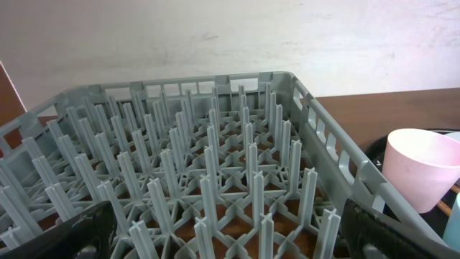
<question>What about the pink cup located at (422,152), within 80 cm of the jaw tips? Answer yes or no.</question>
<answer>Yes.</answer>
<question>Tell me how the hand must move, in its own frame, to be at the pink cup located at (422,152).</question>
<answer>24.4 cm right, 8.2 cm down and 18.1 cm forward.</answer>
